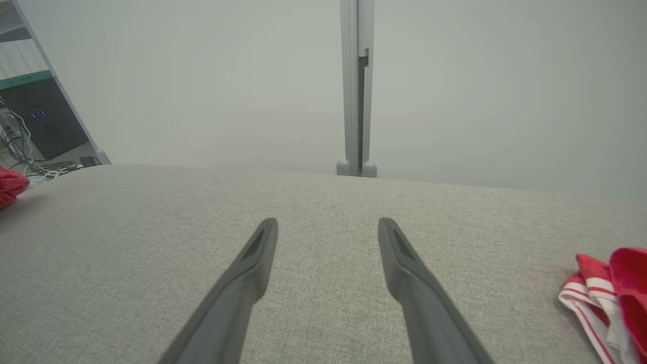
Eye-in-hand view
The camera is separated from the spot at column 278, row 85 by 63.0 centimeters.
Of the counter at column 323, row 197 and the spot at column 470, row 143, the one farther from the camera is the spot at column 470, row 143.
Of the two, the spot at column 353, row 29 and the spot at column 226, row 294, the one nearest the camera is the spot at column 226, row 294.
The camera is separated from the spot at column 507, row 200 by 29.4 centimeters.
